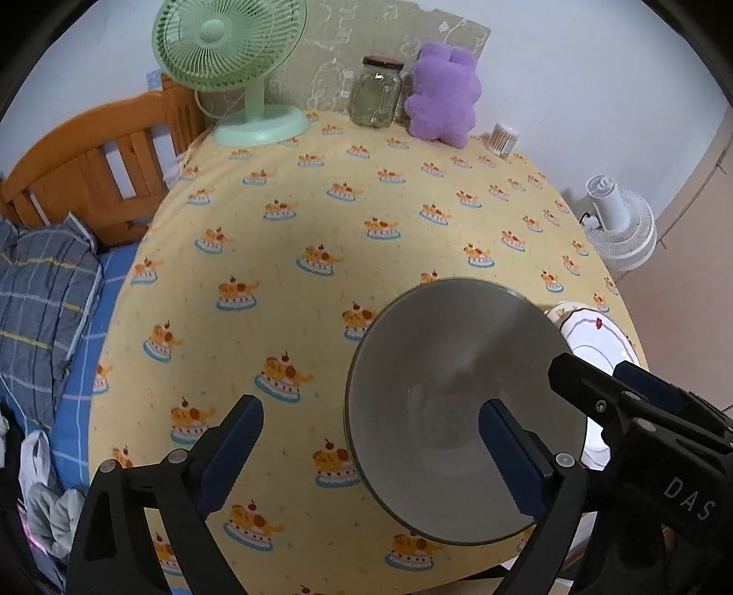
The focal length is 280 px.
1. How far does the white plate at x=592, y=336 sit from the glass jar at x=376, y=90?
~19.1 in
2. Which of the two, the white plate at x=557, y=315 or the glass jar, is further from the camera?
The glass jar
